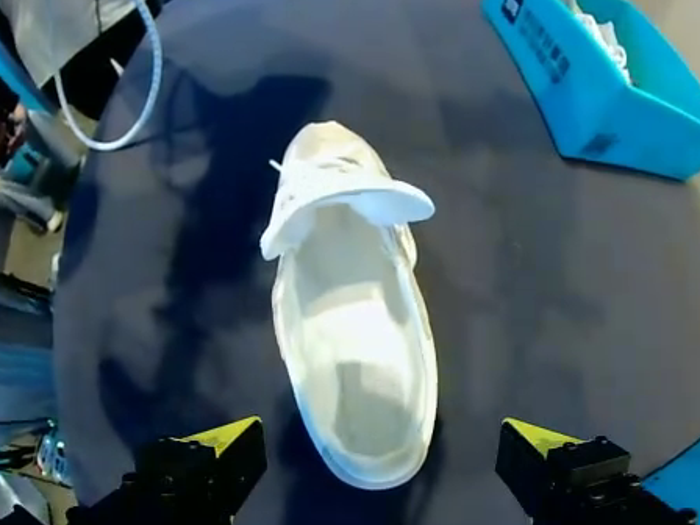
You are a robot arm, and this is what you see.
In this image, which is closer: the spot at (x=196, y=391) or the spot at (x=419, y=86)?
The spot at (x=196, y=391) is closer.
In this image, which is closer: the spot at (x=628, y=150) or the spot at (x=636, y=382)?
The spot at (x=636, y=382) is closer.
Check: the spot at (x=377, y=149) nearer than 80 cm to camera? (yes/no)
Yes
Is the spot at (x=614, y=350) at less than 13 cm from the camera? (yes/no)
No
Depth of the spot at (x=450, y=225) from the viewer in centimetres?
Close to 29.9 cm.
